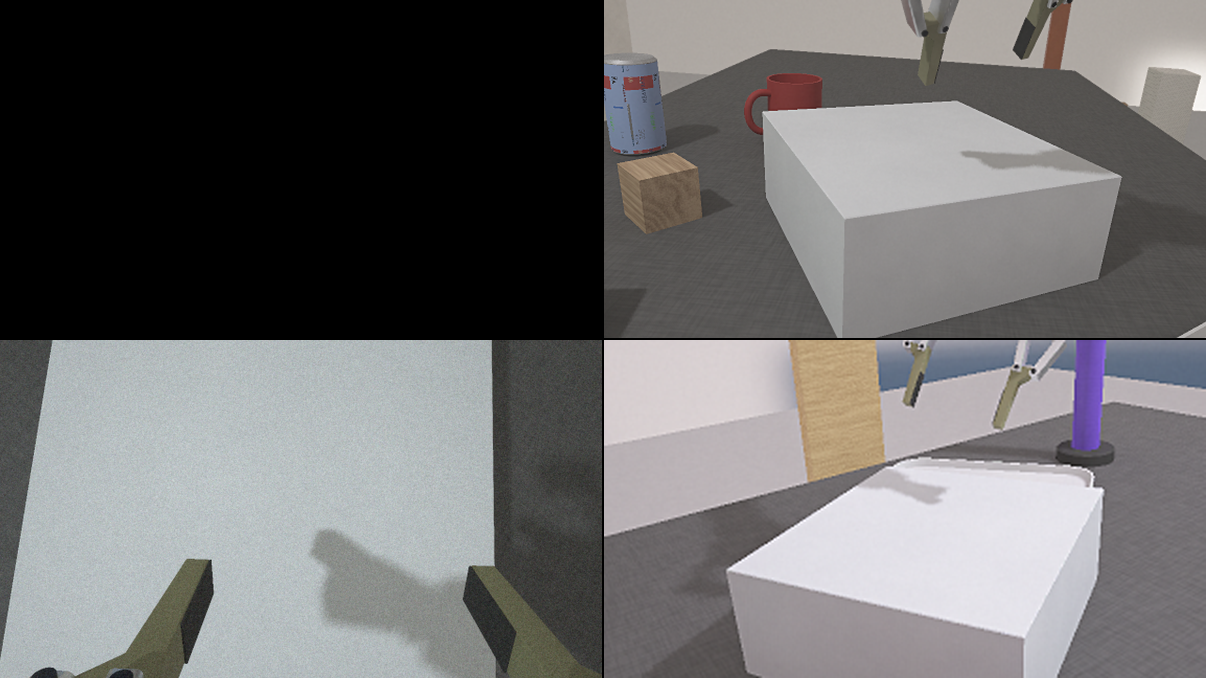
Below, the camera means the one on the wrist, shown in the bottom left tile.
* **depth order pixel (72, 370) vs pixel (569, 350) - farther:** pixel (569, 350)
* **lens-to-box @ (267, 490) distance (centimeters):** 21
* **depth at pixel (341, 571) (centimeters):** 22
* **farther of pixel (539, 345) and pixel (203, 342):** pixel (539, 345)
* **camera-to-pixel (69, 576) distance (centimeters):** 19
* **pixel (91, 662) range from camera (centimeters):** 19
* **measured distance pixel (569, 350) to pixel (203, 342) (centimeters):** 34
